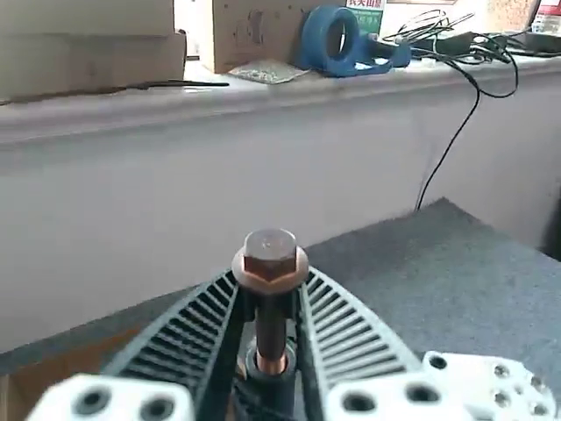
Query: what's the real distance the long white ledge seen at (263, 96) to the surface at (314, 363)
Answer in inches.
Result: Looks like 14.5 inches.
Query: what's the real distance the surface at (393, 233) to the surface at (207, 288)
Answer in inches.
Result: Looks like 22.8 inches.
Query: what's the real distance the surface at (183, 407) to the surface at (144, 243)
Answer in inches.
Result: Looks like 16.3 inches.
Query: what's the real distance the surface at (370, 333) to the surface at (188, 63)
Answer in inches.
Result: Looks like 18.5 inches.
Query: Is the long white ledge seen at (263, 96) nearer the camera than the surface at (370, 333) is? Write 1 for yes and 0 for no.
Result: 0
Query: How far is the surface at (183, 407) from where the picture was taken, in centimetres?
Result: I'd say 6.9 centimetres.
